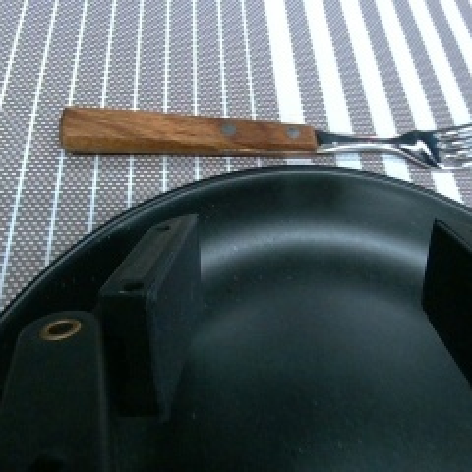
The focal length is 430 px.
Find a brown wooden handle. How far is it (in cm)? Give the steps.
Position in the image: (99, 132)
Edge pixels: (61, 130), (313, 135)
Size in the image = √((313 - 61)² + (135 - 130)²) = 252 px
True size ≈ 9.8 cm
Distance = focal length × true size / size in the image = 430 × 9.8 / 252 = 16.7 cm
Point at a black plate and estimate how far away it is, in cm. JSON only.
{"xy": [323, 384], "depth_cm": 13.7}
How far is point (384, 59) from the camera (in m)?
0.227
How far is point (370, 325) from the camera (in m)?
0.148
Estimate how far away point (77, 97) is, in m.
0.178
